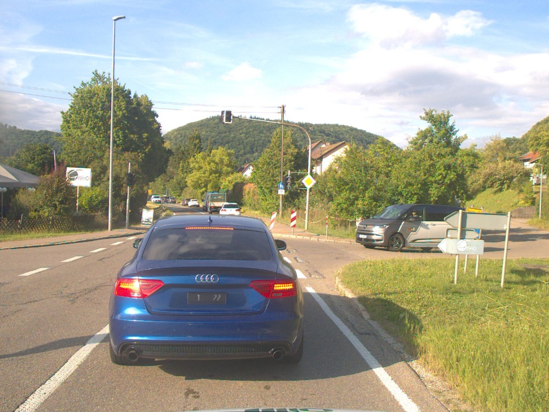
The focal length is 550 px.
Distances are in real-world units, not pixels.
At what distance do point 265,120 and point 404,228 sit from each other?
1212 centimetres

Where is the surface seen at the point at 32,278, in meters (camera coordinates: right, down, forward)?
(-5.14, 1.47, 11.65)

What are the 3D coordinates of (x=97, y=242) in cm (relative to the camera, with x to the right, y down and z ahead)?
(-729, 142, 2260)

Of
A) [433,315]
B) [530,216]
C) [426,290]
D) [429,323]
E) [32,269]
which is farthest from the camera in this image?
[530,216]

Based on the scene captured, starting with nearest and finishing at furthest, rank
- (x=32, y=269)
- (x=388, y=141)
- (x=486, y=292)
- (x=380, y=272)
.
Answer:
(x=486, y=292) < (x=380, y=272) < (x=32, y=269) < (x=388, y=141)

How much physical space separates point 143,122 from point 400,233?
54016 mm

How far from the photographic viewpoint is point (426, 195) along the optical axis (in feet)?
89.8

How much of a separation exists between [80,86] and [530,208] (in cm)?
5802

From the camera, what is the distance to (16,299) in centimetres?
907

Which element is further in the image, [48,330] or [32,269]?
[32,269]

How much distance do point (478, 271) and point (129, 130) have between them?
5972 centimetres

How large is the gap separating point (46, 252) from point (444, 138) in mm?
20337

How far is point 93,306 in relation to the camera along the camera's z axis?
8367 millimetres

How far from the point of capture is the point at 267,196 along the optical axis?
58374 millimetres

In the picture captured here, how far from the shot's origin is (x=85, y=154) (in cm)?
5522

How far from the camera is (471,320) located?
7.58m

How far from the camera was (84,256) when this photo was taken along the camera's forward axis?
649 inches

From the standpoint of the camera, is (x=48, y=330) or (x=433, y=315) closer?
(x=48, y=330)

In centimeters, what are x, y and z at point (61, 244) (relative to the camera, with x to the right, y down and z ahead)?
(-827, 144, 2136)

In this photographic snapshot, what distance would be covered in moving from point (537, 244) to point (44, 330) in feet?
88.7

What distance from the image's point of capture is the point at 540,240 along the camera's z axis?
3089cm

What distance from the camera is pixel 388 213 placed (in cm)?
2348

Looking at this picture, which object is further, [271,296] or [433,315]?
[433,315]
